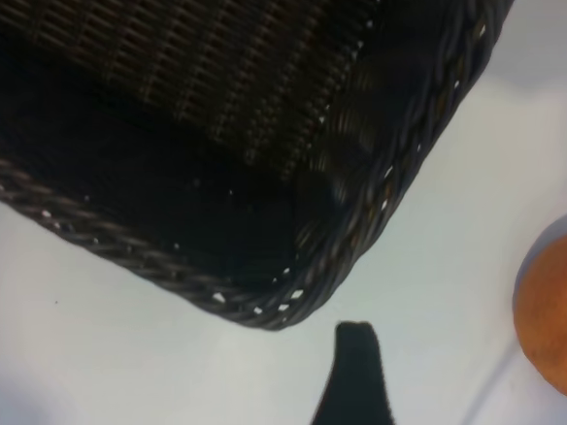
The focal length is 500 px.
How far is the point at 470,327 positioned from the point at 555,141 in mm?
129

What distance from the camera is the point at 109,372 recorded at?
331 mm

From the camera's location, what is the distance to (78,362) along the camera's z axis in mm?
332

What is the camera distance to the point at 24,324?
0.332m

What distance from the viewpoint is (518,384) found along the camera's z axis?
12.64 inches

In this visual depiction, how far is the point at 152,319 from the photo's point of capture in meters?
0.328

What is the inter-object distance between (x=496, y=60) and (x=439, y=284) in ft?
0.479

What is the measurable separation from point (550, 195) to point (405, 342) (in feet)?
0.427

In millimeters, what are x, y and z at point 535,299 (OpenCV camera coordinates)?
(152, 52, 305)

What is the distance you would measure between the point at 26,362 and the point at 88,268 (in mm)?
76

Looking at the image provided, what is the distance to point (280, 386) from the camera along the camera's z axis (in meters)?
0.326

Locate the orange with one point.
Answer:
(555,317)

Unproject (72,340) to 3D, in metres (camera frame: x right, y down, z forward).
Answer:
(-0.139, 0.084, 0.331)

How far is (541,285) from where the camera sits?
0.993ft

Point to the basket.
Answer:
(288, 304)

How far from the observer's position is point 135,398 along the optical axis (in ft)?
1.086
